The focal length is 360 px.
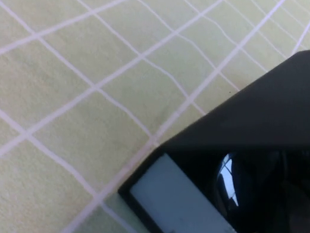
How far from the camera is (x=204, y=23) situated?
0.281m

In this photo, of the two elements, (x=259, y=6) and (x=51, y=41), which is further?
(x=259, y=6)

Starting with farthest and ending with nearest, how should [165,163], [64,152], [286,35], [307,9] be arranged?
[307,9] → [286,35] → [64,152] → [165,163]

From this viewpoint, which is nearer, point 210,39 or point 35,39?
point 35,39

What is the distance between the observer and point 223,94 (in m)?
0.237

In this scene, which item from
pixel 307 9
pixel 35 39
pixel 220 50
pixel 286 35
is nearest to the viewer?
pixel 35 39

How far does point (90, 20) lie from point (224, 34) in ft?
0.387

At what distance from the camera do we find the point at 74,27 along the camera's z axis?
0.203m

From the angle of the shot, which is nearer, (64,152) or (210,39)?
(64,152)

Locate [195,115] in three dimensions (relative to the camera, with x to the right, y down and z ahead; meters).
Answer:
(0.024, 0.000, 0.209)

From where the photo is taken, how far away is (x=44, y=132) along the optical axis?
0.151 m

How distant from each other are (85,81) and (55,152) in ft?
0.156

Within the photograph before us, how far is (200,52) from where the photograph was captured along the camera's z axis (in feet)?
0.828

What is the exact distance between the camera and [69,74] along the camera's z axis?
0.589 feet

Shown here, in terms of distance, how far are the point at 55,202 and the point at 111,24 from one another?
0.126m

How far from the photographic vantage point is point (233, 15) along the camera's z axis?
12.36 inches

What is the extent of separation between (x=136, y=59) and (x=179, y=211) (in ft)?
0.367

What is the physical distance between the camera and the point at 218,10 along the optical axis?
0.306 m

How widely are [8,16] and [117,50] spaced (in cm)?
5.9

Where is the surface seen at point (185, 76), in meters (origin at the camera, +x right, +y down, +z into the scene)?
(0.019, -0.025, 0.226)

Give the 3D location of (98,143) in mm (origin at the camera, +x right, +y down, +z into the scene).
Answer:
(-25, 12, 160)

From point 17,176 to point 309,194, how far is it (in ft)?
0.327

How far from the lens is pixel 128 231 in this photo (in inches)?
5.62
